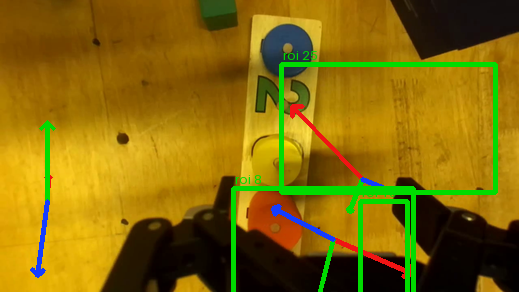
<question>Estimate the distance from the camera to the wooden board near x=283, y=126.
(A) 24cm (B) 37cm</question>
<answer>(A)</answer>
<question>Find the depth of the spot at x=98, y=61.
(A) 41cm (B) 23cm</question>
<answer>(B)</answer>
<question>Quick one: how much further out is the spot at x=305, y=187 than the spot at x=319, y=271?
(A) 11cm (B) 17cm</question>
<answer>(B)</answer>
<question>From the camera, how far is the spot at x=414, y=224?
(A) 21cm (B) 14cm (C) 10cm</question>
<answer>(B)</answer>
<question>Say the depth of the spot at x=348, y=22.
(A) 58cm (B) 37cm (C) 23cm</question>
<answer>(C)</answer>
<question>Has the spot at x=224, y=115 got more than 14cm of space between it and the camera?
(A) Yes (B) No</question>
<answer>(A)</answer>
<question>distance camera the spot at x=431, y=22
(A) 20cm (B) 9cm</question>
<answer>(A)</answer>
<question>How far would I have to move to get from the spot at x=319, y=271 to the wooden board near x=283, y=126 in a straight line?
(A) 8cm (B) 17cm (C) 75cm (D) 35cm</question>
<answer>(B)</answer>
